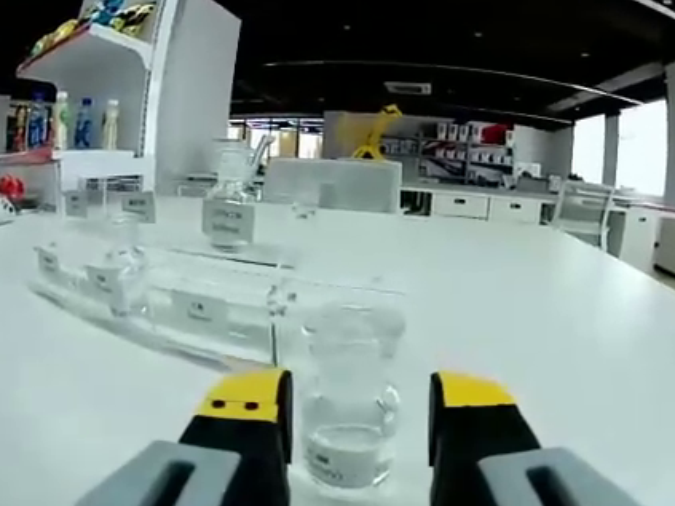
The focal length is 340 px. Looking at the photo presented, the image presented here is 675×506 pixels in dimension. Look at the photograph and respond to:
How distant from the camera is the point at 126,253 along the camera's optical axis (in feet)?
0.855

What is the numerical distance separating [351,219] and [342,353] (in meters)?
0.759

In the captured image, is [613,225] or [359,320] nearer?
[359,320]

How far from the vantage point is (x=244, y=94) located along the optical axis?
508.5cm

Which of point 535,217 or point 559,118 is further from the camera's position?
point 559,118

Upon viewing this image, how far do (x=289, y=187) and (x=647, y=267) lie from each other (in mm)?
2853

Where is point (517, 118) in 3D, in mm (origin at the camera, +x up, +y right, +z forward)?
(2229, 3063, 4805)

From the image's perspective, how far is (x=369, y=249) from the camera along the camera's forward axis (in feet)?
1.893

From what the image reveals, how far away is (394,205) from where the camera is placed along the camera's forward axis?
104.7 centimetres

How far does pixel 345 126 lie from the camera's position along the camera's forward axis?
256.2 centimetres

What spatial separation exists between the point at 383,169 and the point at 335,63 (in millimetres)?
4232

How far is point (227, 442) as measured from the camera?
0.233ft

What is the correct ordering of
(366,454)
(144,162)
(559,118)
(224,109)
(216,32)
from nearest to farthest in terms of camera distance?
(366,454)
(144,162)
(216,32)
(224,109)
(559,118)

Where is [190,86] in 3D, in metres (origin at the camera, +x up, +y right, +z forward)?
(1.491, -1.406, 2.647)

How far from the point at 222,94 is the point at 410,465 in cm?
371.1

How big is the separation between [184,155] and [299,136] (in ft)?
9.519

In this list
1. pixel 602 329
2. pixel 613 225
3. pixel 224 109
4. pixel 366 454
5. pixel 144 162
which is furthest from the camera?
pixel 224 109

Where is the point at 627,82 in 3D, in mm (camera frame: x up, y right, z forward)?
(2247, 4027, 2895)

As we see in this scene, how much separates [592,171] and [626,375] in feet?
18.439

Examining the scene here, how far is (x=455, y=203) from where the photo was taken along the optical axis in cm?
216.9

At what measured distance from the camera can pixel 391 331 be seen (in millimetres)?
122

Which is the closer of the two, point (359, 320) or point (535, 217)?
point (359, 320)

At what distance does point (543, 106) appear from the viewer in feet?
14.831
